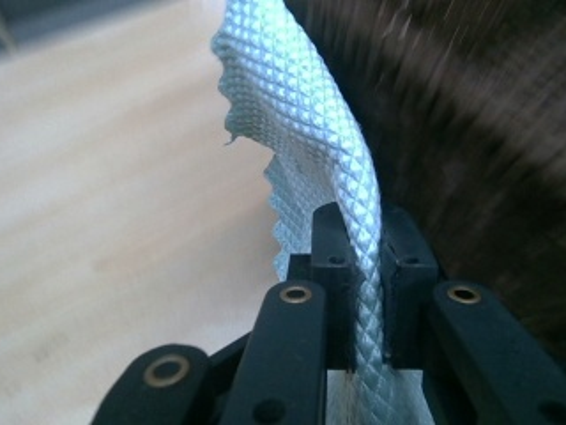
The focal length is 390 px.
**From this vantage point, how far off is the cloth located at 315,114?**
9.4 cm

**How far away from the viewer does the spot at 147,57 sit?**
26.9 cm

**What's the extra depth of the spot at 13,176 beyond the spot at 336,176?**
13.2 cm

